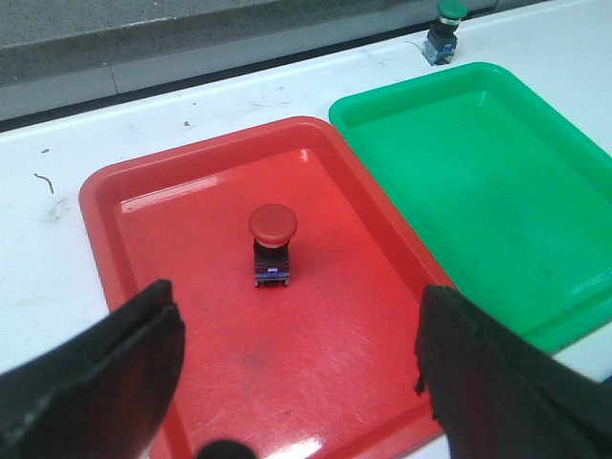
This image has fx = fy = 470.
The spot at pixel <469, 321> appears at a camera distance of 90mm.
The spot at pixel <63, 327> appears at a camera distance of 376mm.
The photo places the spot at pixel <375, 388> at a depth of 361mm.
